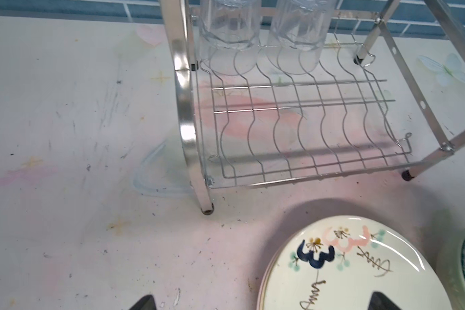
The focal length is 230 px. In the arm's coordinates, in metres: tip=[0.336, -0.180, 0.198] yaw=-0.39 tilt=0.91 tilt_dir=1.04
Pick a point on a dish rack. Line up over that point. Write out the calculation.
Dish rack: at (186, 126)
Spot straight below the gripper: (229, 292)
Error right in the picture ≈ -0.046 m
Error up in the picture ≈ 0.107 m
Picture right, in the arm's axes = (cos(yaw), sin(yaw)) = (cos(-0.39), sin(-0.39)) = (0.925, -0.380)
Picture up, in the arm's axes = (-sin(yaw), cos(yaw)) = (0.380, 0.925)
Move = error right × picture right + error up × picture up = -0.046 × (0.925, -0.380) + 0.107 × (0.380, 0.925) = (-0.002, 0.116) m
New position = tip + move = (0.336, -0.180) + (-0.002, 0.116) = (0.334, -0.064) m
Length of the move = √((-0.002)² + 0.116²) = 0.116 m
Lined up already (within 0.02 m)? 0.116 ≥ 0.02, so no
